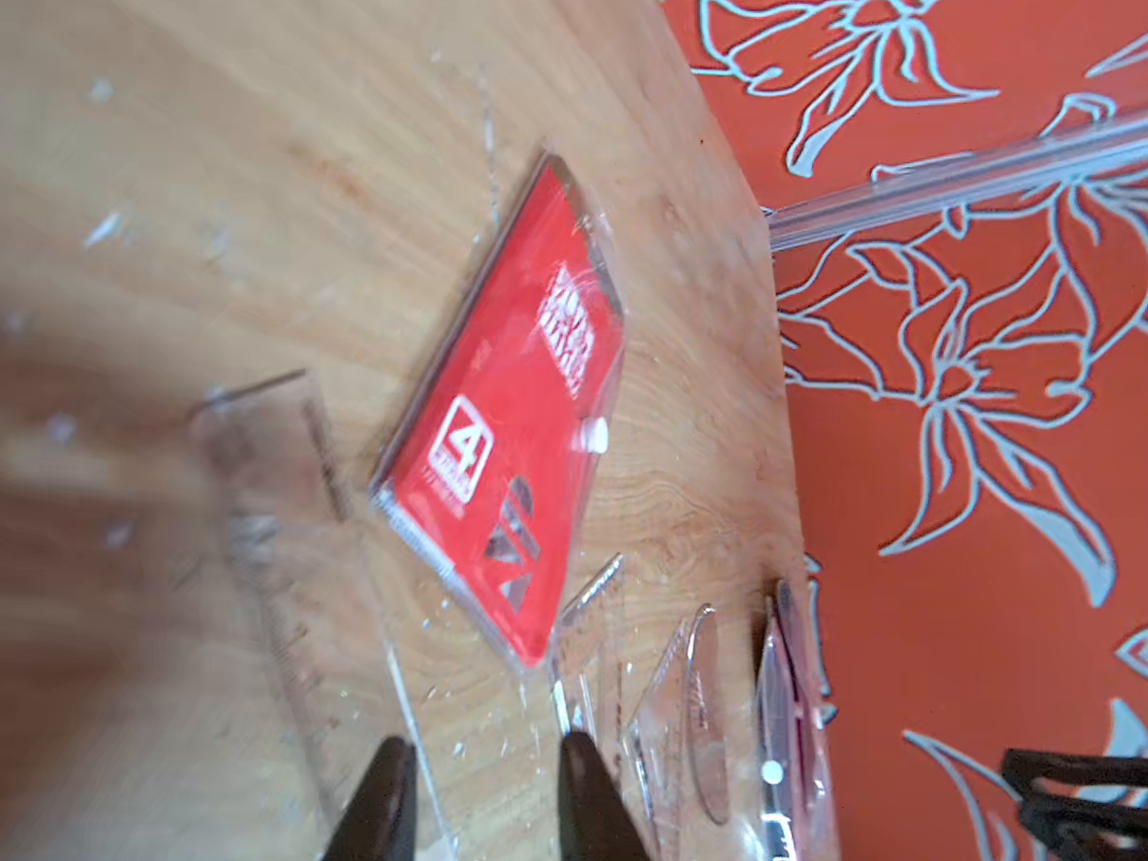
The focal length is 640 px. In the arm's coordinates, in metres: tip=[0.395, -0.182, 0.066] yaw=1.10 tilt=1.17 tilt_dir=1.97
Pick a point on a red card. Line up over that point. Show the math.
Red card: pixel (482, 480)
Where the gripper would land: (273, 734)
Error right in the image ≈ 0.055 m
Error up in the image ≈ 0.053 m
Image right, in the arm's axes = (cos(yaw), sin(yaw)) = (cos(1.10), sin(1.10)) = (0.454, 0.891)
Image up, in the arm's axes = (-sin(yaw), cos(yaw)) = (-0.891, 0.454)
Move = error right * image right + error up * image up = 0.055 * (0.454, 0.891) + 0.053 * (-0.891, 0.454) = (-0.022, 0.073) m
Goal = tip + move = (0.395, -0.182) + (-0.022, 0.073) = (0.373, -0.109) m
Length of the move = sqrt((-0.022)^2 + 0.073^2) = 0.076 m
Already lined up (within 0.02 m)? 0.076 >= 0.02, so no
